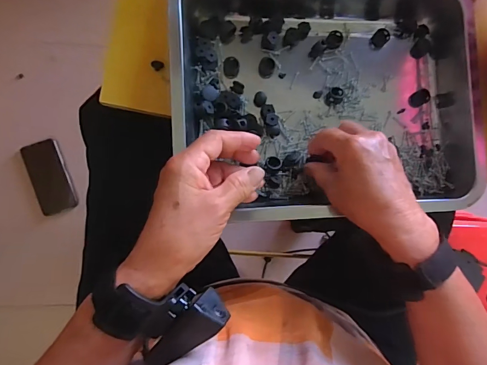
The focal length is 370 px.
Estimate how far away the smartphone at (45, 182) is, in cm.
80.6
